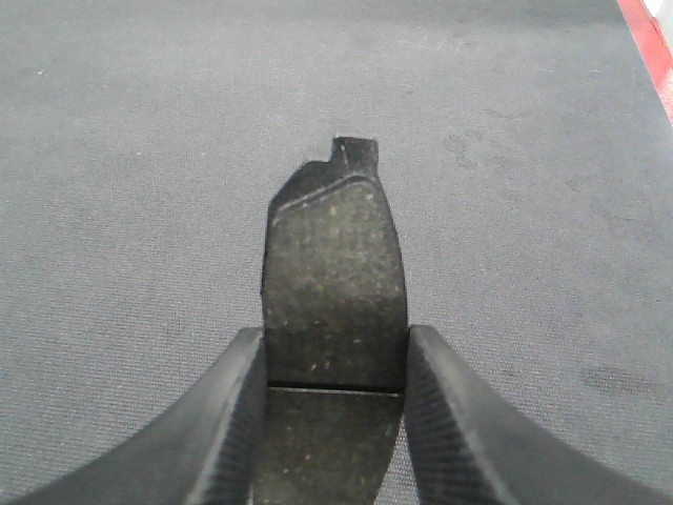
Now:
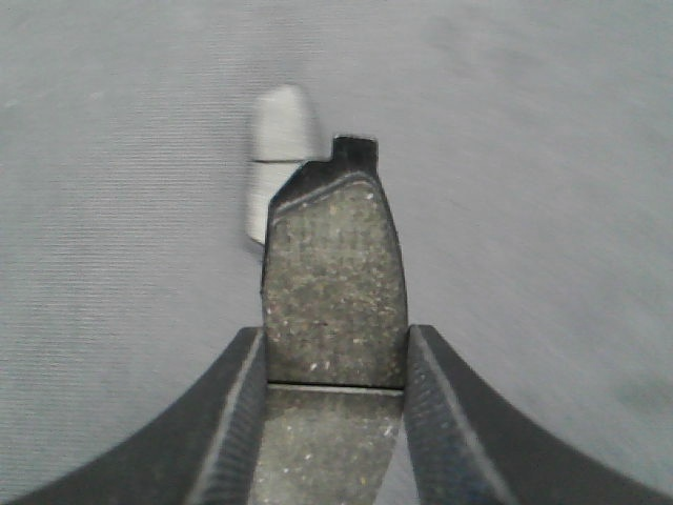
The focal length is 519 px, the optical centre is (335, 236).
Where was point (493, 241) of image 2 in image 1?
[482, 266]
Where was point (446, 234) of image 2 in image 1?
[445, 258]
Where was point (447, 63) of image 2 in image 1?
[449, 157]
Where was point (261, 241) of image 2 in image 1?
hidden
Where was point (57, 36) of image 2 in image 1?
[172, 119]
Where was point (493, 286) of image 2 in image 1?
[482, 295]
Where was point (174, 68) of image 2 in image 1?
[252, 144]
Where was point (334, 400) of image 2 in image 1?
moved
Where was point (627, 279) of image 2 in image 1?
[588, 300]
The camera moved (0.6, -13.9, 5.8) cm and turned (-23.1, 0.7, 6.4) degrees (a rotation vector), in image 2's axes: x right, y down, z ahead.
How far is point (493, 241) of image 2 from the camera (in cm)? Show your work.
Match in image 1: (482, 266)
Lens distortion: small
With the camera's turn undone = (482, 266) rotated by (23.1, -0.7, -6.4) degrees = (475, 32)
Disparity in y = 32 - 241 = -209 px
Pixels from centre = 32 - 236 = -204 px
Depth = (focal length * move down - pixels from centre * move ahead) / disparity = (519 * (-13.9) - (-204) * 5.8) / (-209) = (-7214.1 - (-1183.2)) / (-209) = -6030.9 / (-209) = 28.9 cm
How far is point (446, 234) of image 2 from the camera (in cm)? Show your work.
Match in image 1: (445, 258)
Lens distortion: small
With the camera's turn undone = (445, 258) rotated by (23.1, -0.7, -6.4) degrees = (436, 27)
Disparity in y = 27 - 234 = -207 px
Pixels from centre = 27 - 236 = -209 px
Depth = (focal length * move down - pixels from centre * move ahead) / disparity = (519 * (-13.9) - (-209) * 5.8) / (-207) = (-7214.1 - (-1212.2)) / (-207) = -6001.9 / (-207) = 29.0 cm
